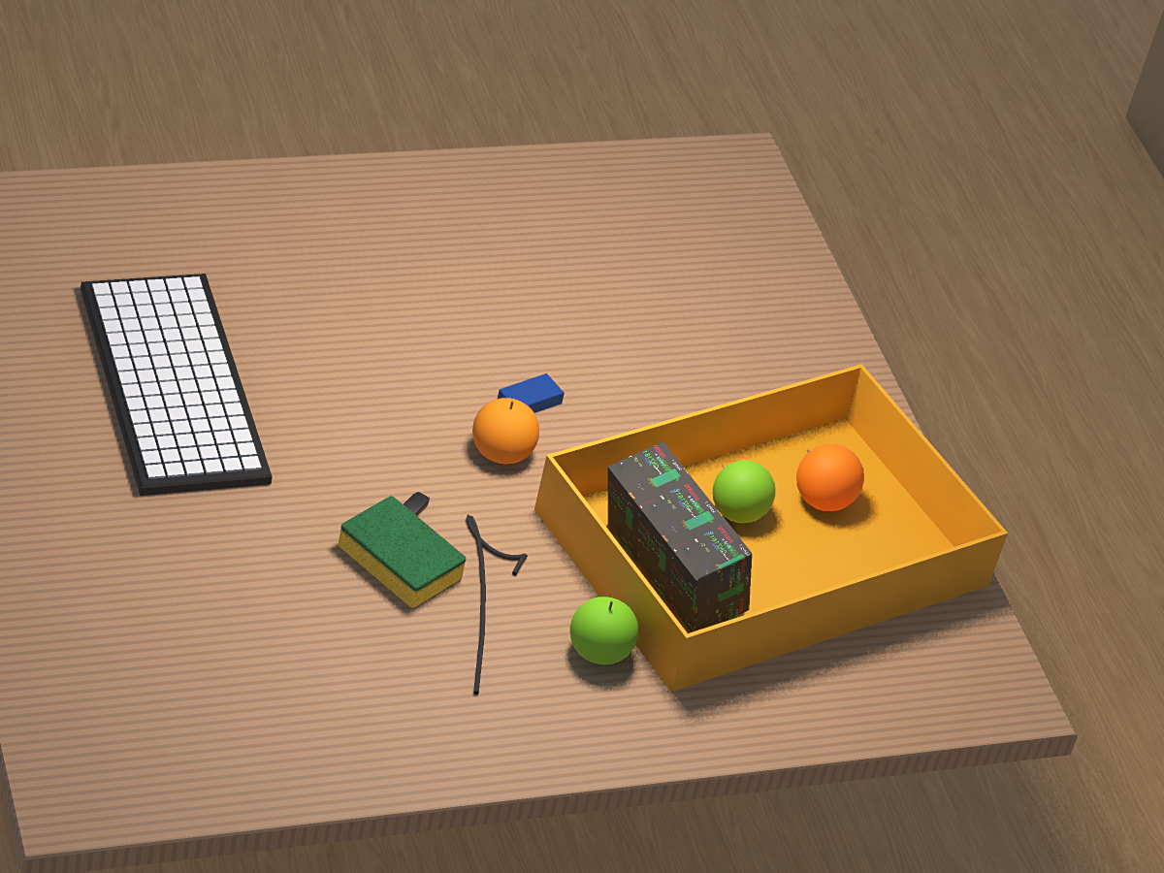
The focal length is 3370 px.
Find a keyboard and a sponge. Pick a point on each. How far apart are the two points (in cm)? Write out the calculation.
Keyboard: at (175, 384), depth ≈ 334.8 cm
Sponge: at (402, 551), depth ≈ 321.6 cm
Difference across the image ≈ 28.3 cm
Depth difference = 334.8 - 321.6 = 13.2 cm
Distance = sqrt(difference across the image^2 + depth difference^2) = sqrt(28.3^2 + 13.2^2) = 31.2 cm
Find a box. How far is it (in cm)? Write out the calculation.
Pixel: (679, 537)
Edge pixels: (620, 461), (738, 614)
Span in pixels = sqrt((738 - 620)^2 + (614 - 461)^2) = 193 px
Real span ≈ 18.7 cm
Depth = focal length * real span / span in pixels = 3370 * 18.7 / 193 = 326.5 cm
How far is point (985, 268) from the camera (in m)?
4.736
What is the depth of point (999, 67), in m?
5.096
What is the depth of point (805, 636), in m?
3.245
